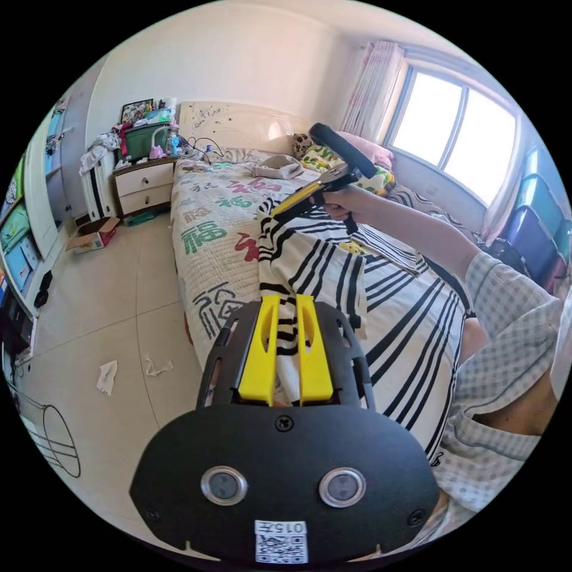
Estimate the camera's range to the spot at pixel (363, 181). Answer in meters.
~1.152 m
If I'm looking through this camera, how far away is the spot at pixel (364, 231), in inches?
~17.8 in
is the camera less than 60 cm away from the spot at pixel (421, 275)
yes
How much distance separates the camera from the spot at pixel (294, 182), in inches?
~28.7 in
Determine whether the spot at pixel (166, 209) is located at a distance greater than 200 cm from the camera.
no
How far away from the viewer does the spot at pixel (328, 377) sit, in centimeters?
~6.4 cm
